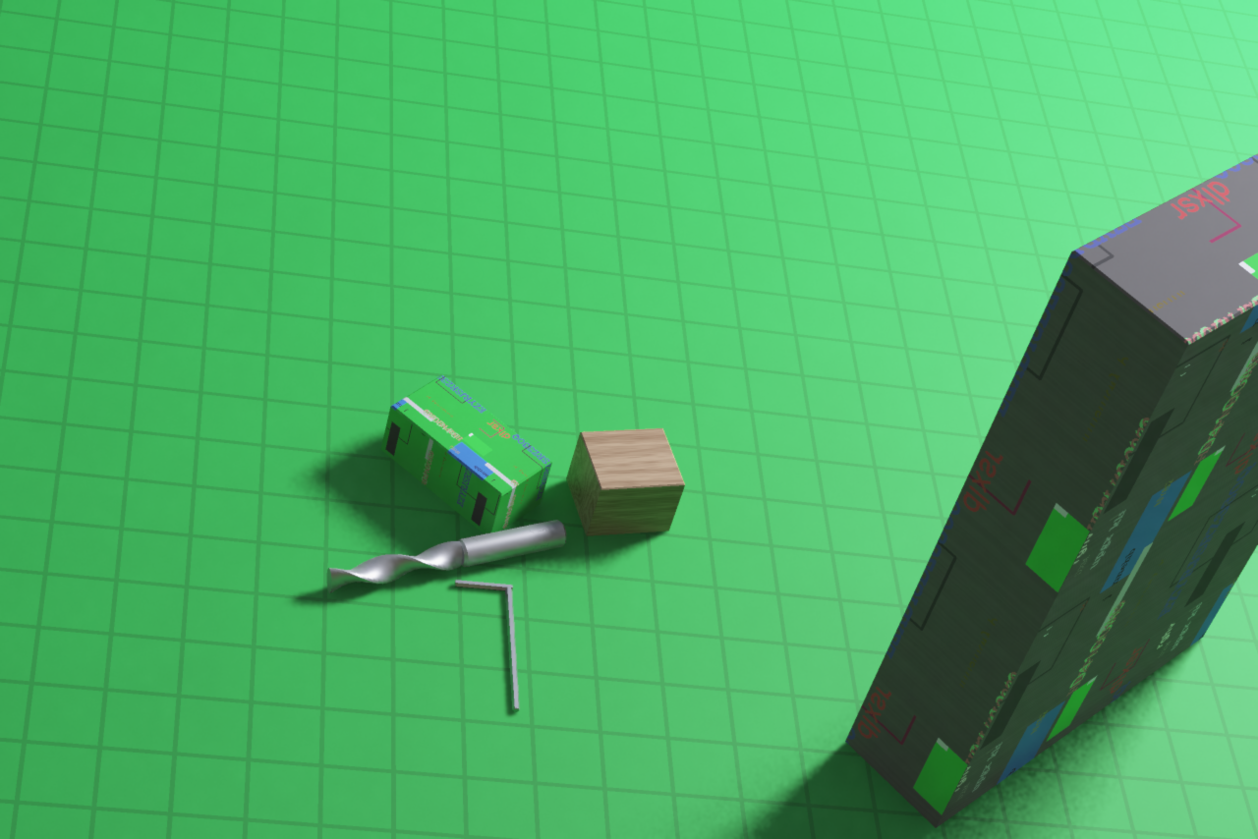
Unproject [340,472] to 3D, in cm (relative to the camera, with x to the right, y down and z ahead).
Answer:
(-12.8, 2.3, 111.6)

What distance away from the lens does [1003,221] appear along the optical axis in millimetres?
1356

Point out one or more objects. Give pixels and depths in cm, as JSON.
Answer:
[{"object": "hex key", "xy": [509, 630], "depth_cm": 107.0}]

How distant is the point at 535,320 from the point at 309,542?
19.0cm

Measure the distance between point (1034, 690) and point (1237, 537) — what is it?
0.136 meters

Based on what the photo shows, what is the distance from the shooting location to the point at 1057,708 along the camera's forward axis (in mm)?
1060

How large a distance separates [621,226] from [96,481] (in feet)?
1.068

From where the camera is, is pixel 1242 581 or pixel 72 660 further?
pixel 1242 581

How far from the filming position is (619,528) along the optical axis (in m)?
1.124

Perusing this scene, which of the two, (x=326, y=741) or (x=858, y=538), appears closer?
(x=326, y=741)

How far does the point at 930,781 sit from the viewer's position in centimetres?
104.0

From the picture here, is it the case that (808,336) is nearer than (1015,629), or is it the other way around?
(1015,629)

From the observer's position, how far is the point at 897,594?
1140mm

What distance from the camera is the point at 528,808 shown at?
3.312 feet

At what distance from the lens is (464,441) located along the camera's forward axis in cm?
110.5

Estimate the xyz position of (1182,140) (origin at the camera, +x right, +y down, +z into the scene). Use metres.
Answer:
(0.318, -0.160, 1.448)

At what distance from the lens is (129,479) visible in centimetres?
108.5

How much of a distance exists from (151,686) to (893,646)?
300 mm
